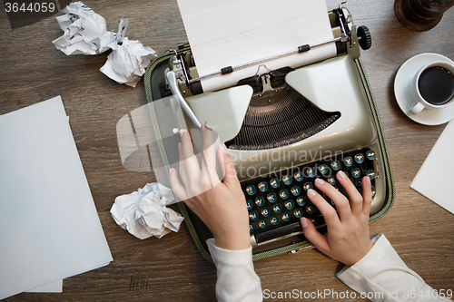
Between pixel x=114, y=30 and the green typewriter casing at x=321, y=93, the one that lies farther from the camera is pixel x=114, y=30.
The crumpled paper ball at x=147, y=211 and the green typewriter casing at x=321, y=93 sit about 32 cm from each other.
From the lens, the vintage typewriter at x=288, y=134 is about 51 cm away.
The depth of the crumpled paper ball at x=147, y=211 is 56 cm.
